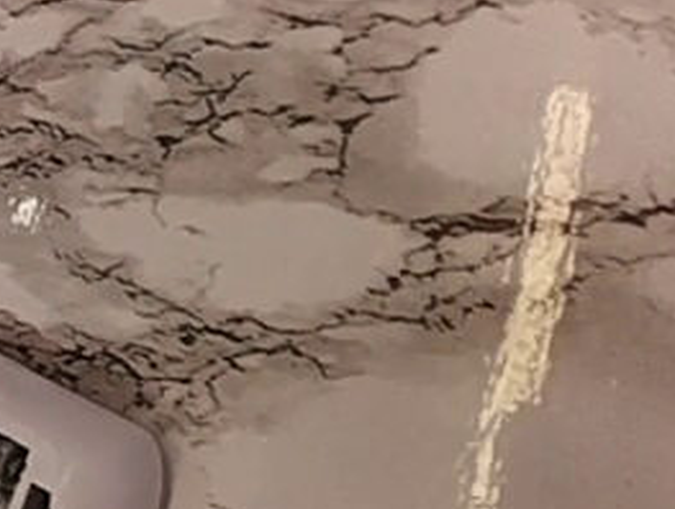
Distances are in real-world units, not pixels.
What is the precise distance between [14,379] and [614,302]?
12.3 centimetres

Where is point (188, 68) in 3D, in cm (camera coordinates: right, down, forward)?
(-3.4, -4.3, 19.8)

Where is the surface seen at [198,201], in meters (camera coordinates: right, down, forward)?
(-0.030, -0.011, 0.189)

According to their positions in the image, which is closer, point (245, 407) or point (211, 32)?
point (245, 407)

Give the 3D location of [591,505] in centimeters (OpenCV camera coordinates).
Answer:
(4.8, 4.7, 15.8)

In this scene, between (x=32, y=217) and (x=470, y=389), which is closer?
(x=470, y=389)

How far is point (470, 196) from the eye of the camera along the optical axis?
176 mm

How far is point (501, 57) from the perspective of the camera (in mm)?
181

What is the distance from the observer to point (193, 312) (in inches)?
7.24

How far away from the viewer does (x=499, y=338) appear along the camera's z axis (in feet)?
0.553

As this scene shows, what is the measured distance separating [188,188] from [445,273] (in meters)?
0.059

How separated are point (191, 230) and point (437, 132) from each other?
0.184 ft

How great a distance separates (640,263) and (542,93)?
40mm

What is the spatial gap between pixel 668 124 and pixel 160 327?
114 millimetres

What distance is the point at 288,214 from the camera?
184 millimetres

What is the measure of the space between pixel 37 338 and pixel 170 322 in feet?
0.109

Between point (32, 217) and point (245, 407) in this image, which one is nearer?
point (245, 407)

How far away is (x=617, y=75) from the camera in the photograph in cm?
17.5

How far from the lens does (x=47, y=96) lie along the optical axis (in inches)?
8.08

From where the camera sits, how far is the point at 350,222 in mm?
181

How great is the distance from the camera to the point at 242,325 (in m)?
0.181
